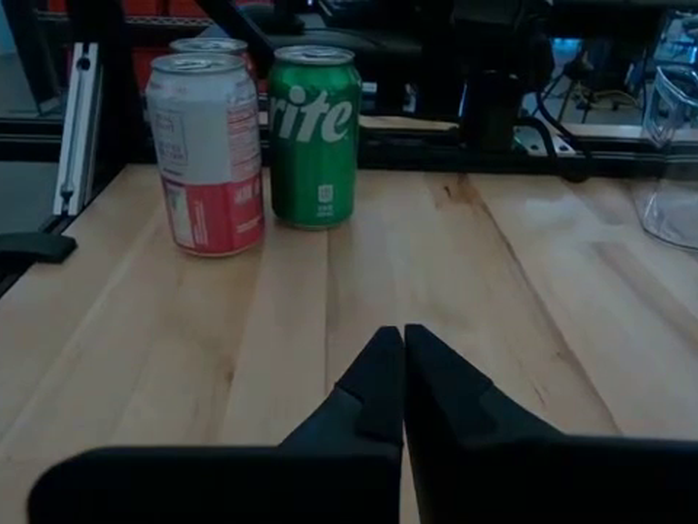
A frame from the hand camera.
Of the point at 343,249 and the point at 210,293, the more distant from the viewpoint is the point at 343,249.
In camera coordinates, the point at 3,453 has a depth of 0.196 meters.
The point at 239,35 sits 0.404 meters from the camera.
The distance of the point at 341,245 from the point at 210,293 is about 0.103 meters.
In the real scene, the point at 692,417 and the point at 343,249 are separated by 0.223 meters, point to point.
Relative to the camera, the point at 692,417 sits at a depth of 0.230 meters.
